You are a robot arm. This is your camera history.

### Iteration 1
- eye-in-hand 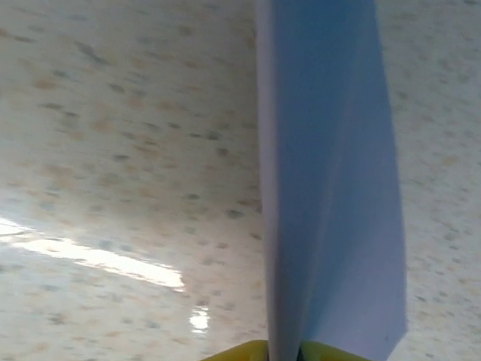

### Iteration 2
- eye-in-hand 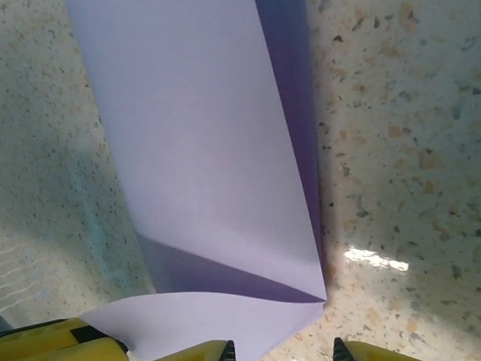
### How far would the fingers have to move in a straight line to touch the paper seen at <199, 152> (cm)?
~7.2 centimeters.

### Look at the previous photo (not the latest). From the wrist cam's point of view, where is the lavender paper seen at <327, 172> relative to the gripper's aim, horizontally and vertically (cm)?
1.5 centimeters to the right, 2.6 centimeters up.

